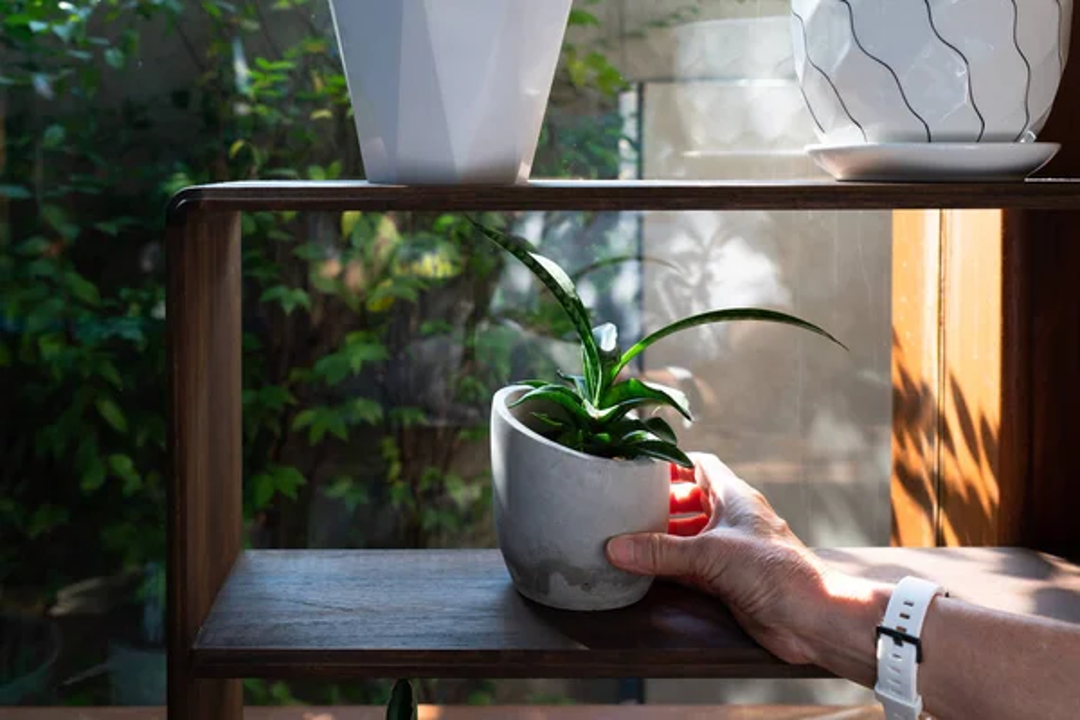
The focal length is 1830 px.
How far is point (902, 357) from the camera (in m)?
1.337
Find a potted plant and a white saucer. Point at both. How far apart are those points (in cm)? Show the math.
Potted plant: at (587, 456), depth ≈ 98.9 cm
White saucer: at (935, 161), depth ≈ 96.6 cm
Offset across the image ≈ 24.2 cm
Depth offset = 98.9 − 96.6 = 2.3 cm
Total distance = √(offset across the image² + depth offset²) = √(24.2² + 2.3²) = 24.3 cm
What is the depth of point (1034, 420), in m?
1.186
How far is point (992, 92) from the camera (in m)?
0.958
